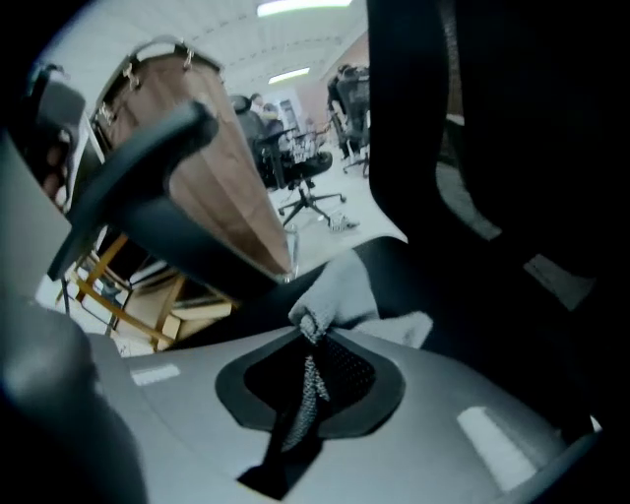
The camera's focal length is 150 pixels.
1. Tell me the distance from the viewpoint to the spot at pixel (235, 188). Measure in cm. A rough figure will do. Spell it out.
Forty-one centimetres.
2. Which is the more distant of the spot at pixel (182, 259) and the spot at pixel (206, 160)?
The spot at pixel (206, 160).
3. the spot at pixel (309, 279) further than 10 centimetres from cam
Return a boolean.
True
